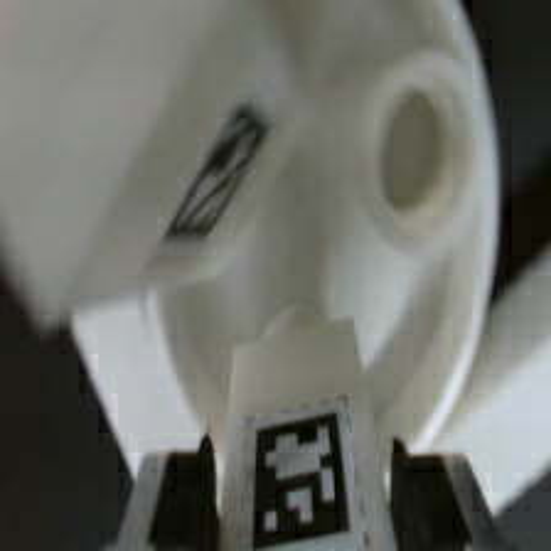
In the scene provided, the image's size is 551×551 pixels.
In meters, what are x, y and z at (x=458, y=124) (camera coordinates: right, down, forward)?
(0.053, -0.024, 0.115)

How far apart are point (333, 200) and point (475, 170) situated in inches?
1.71

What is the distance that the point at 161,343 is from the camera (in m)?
0.12

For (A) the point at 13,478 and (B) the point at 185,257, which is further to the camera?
(A) the point at 13,478

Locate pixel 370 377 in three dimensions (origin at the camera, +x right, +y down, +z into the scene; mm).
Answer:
(32, 21, 137)

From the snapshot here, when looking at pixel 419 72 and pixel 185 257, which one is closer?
pixel 185 257

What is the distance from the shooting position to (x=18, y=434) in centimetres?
16.0

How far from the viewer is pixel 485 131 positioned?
0.11 metres

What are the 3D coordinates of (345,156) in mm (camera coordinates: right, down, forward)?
(22, -22, 131)

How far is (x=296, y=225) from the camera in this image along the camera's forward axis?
0.14 meters

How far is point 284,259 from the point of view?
0.448ft

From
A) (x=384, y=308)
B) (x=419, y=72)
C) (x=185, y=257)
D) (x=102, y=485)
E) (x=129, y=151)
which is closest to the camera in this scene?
(x=129, y=151)

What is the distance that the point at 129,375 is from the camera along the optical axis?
0.12 m

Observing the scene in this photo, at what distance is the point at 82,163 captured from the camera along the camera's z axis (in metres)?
0.05

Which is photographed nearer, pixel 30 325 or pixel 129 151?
pixel 129 151

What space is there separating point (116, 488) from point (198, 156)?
0.12 metres

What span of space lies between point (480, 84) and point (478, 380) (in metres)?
0.05

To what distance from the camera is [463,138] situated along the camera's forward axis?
4.48 inches

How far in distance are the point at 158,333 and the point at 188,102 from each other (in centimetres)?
7.1

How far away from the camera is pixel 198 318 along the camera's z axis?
0.14 meters

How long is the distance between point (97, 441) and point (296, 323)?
8.7 centimetres

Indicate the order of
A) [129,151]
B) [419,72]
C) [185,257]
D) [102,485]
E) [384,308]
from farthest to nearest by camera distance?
1. [102,485]
2. [384,308]
3. [419,72]
4. [185,257]
5. [129,151]

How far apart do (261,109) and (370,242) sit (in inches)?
2.49
